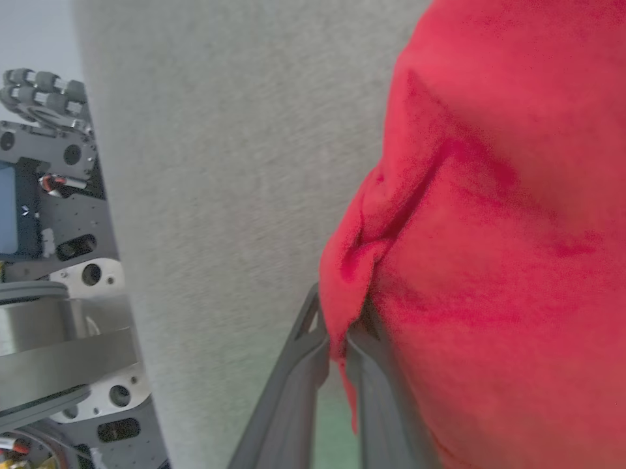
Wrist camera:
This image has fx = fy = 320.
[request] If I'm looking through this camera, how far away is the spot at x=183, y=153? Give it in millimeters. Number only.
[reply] 139
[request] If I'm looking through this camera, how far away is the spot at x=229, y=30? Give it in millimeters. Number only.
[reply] 127
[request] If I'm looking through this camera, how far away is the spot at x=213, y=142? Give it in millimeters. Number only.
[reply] 133
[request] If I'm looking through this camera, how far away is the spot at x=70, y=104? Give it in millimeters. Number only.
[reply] 319
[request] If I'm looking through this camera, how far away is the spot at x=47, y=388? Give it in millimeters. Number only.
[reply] 245
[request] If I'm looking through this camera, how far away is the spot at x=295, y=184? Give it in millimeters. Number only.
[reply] 120
